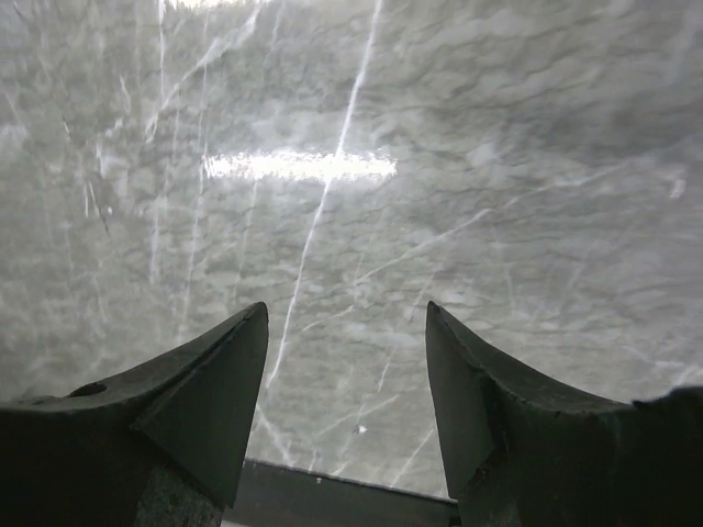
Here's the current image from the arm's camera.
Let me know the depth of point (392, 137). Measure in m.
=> about 0.217 m
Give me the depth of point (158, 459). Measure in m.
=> about 0.072 m
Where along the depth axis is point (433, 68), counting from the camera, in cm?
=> about 19.6 cm
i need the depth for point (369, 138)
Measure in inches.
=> about 8.7 in
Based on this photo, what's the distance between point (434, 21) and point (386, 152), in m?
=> about 0.063 m
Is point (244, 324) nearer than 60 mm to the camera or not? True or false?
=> false
